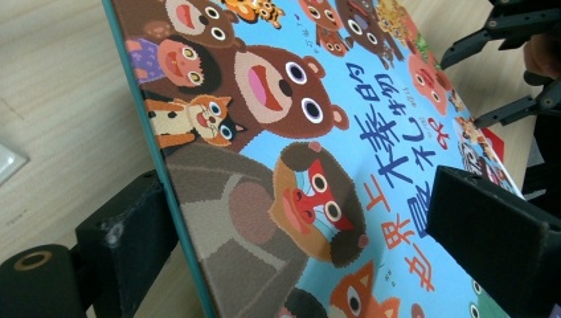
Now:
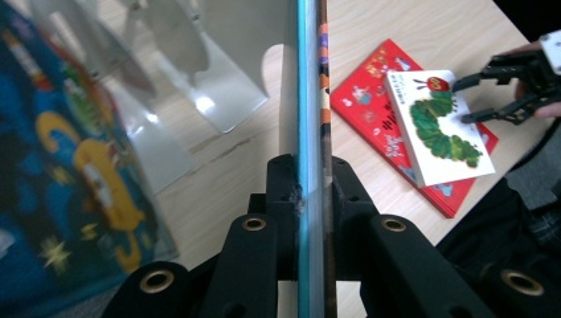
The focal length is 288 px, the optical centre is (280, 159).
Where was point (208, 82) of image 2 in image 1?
out of view
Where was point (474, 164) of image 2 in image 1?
hidden
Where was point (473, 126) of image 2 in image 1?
[475, 132]
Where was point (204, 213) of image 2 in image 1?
out of view
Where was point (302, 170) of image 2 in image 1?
moved
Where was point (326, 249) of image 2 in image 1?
moved
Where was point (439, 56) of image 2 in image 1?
hidden
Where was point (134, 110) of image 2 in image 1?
out of view
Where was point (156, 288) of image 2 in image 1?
on the gripper
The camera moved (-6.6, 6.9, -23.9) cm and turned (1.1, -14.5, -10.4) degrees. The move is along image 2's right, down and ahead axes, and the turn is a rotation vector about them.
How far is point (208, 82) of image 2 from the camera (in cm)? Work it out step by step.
In image 1: out of view, so can't triangulate
Depth ≈ 38.7 cm
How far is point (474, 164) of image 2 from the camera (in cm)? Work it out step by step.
In image 1: hidden, so can't triangulate
Depth ≈ 41.9 cm
